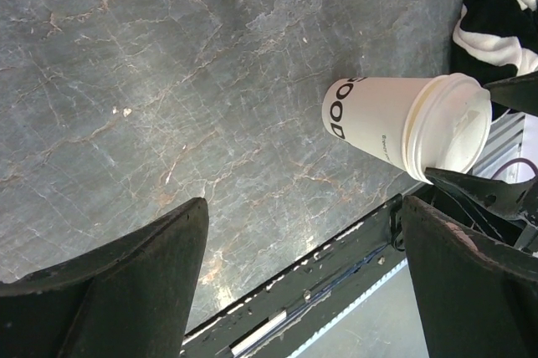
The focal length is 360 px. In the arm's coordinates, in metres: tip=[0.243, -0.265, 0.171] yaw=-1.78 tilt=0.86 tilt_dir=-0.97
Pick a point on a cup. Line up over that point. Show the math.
Cup: at (416, 120)
Where the gripper would land: (168, 134)
Offset right in the image: about 0.145 m
Offset up in the image: about 0.009 m
Image right, in the arm's axes = (cos(yaw), sin(yaw)) = (cos(-1.78), sin(-1.78)) = (-0.208, -0.978)
Image up, in the arm's axes = (-sin(yaw), cos(yaw)) = (0.978, -0.208)
Move = offset right * image right + offset up * image up = 0.145 * (-0.208, -0.978) + 0.009 * (0.978, -0.208) = (-0.021, -0.144) m
New position = tip + move = (0.243, -0.265) + (-0.021, -0.144) = (0.222, -0.409) m
Length of the move = sqrt((-0.021)^2 + (-0.144)^2) = 0.146 m
Lined up before moving (within 0.02 m)? 0.146 >= 0.02, so no
